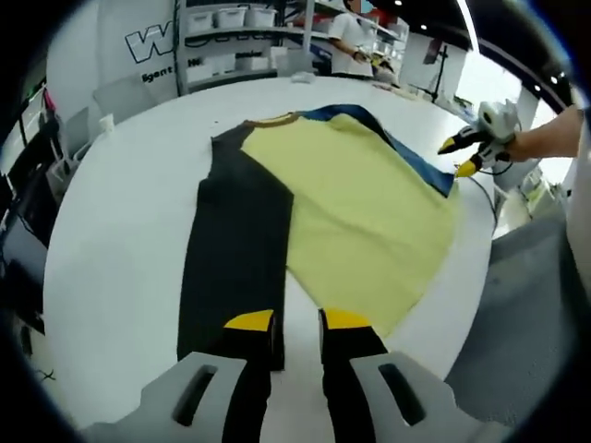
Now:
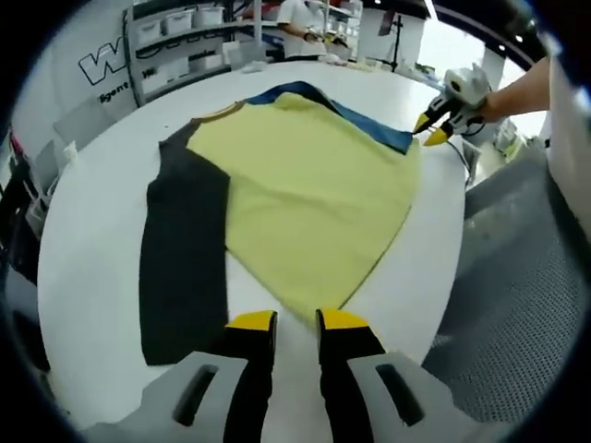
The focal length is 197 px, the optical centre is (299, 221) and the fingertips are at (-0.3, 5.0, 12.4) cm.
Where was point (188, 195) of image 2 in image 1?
[246, 203]
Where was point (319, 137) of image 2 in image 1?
[374, 168]
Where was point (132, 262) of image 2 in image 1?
[174, 260]
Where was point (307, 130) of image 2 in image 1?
[362, 158]
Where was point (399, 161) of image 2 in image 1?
[442, 203]
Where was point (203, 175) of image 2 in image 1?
[263, 185]
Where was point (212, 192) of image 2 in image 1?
[273, 205]
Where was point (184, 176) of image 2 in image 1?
[241, 181]
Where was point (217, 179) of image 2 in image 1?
[279, 193]
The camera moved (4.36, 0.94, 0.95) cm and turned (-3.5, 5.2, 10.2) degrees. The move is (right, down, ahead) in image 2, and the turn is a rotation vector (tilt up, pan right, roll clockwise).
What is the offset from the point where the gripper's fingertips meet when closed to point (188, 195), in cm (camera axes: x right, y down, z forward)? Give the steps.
Same point in image 1: (246, 203)
Lens distortion: too large to triangulate
Estimated depth ≈ 19.8 cm
Right of the camera ≈ -12.6 cm
Down from the camera ≈ -3.0 cm
Offset = (right, down, depth) - fingertips = (-12.6, -3.0, 19.8) - (-0.3, 5.0, 12.4) = (-12.3, -8.0, 7.4) cm
Would closing now pinch that exact spot? no
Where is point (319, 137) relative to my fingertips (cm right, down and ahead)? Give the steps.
Same point in image 1: (374, 168)
Lens distortion: too large to triangulate
Estimated depth ≈ 28.7 cm
Right of the camera ≈ 3.2 cm
Down from the camera ≈ -13.0 cm
Offset = (right, down, depth) - fingertips = (3.2, -13.0, 28.7) - (-0.3, 5.0, 12.4) = (3.5, -18.0, 16.3) cm
Would closing now pinch that exact spot? no
